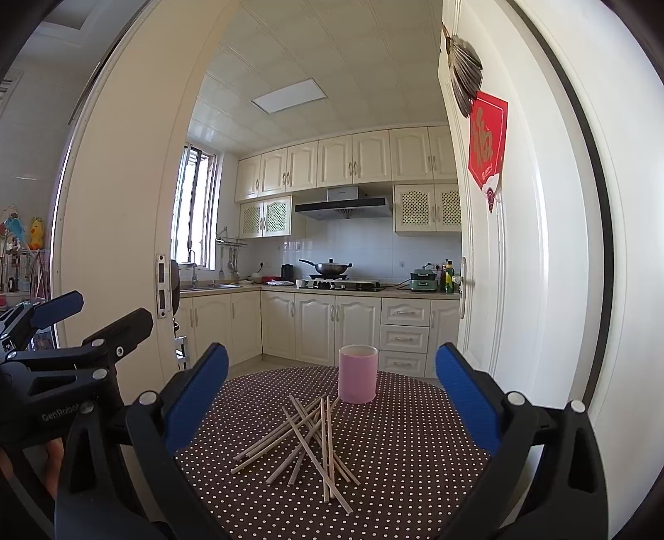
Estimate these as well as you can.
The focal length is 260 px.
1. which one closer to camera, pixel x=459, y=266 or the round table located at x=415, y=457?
In the comparison between pixel x=459, y=266 and the round table located at x=415, y=457, the closer to the camera is the round table located at x=415, y=457.
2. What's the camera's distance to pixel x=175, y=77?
The camera depth at pixel x=175, y=77 is 0.41 m.
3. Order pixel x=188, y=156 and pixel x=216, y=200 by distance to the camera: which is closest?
Out of pixel x=188, y=156 and pixel x=216, y=200, closest to the camera is pixel x=188, y=156.
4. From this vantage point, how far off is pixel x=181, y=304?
Along the camera's viewing axis, pixel x=181, y=304 is 1.60 m out.
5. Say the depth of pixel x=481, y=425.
Pixel x=481, y=425 lies at roughly 0.07 m from the camera.
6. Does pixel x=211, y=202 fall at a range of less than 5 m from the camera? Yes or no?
Yes.
